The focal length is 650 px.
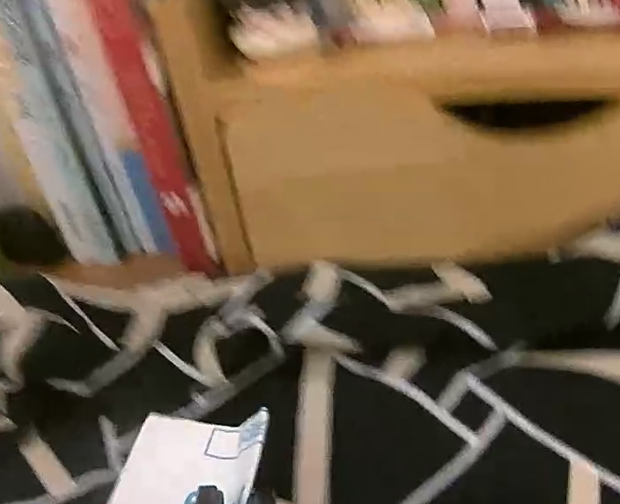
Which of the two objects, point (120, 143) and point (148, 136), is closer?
point (148, 136)

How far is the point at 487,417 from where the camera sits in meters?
0.203

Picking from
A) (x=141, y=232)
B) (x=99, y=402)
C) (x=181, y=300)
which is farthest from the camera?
(x=141, y=232)

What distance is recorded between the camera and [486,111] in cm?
24.0

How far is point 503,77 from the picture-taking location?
0.231m

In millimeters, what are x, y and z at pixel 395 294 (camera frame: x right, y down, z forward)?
(33, 16, 251)

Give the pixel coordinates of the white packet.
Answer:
[180, 481]

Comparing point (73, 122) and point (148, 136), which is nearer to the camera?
point (148, 136)

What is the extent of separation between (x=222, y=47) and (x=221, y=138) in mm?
36

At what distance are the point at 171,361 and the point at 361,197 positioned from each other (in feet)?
0.317

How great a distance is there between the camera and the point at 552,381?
208mm

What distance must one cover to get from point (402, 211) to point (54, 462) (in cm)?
16.2

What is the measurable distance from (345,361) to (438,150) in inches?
3.36

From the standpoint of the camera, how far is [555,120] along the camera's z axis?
237 millimetres

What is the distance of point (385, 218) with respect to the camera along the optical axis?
0.846 ft

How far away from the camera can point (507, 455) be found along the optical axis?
191mm

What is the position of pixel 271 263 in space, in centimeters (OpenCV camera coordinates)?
(-1.6, 0.4, 27.3)

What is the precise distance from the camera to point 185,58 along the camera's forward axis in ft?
0.763
